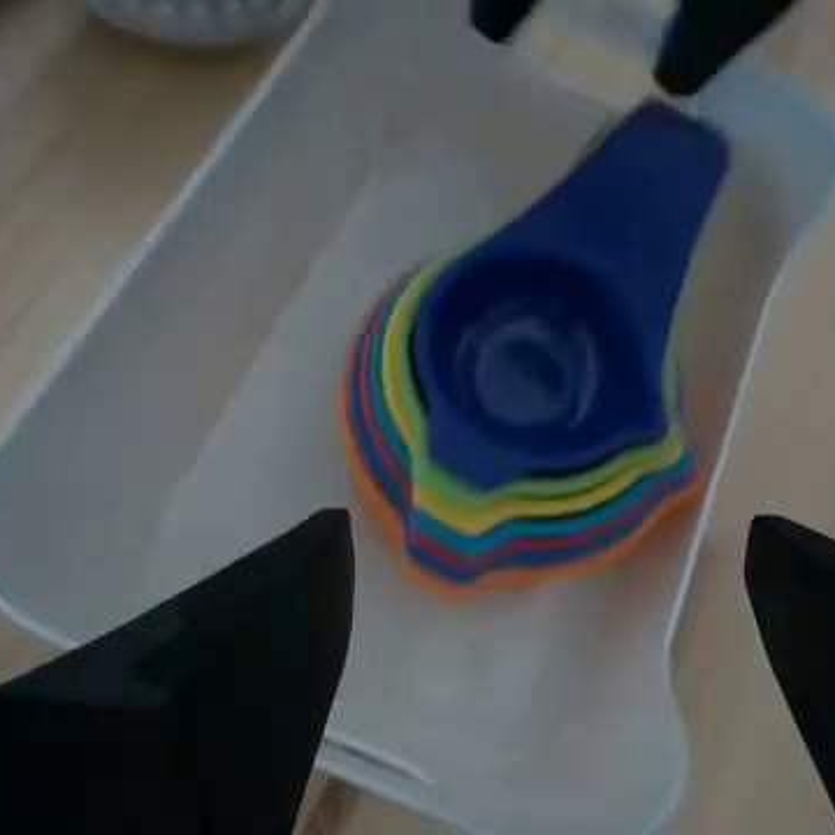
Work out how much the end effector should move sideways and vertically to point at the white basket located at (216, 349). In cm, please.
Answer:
That's 8.7 cm to the left and 0.5 cm up.
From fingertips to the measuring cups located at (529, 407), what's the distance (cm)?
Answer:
My estimate: 6.3 cm.
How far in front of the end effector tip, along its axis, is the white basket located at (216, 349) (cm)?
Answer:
Approximately 10.2 cm.
